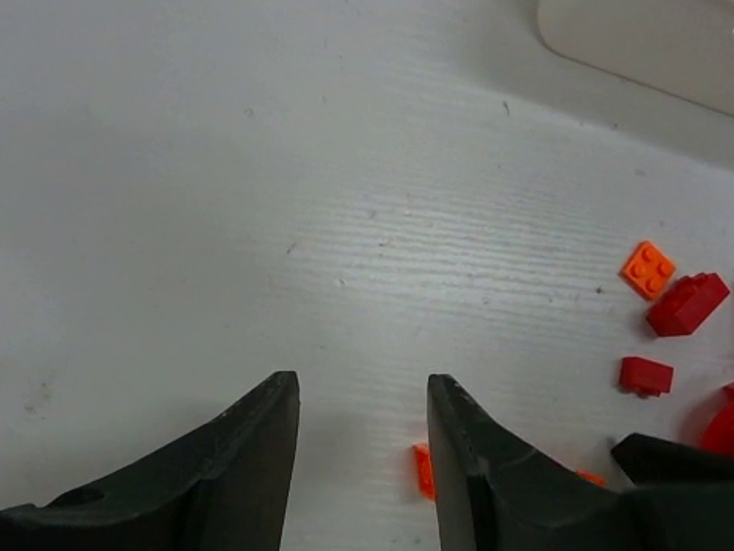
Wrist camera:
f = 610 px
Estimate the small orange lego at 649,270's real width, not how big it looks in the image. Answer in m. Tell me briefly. 0.017 meters wide.
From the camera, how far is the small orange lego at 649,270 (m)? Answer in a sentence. It's about 0.221 meters away.
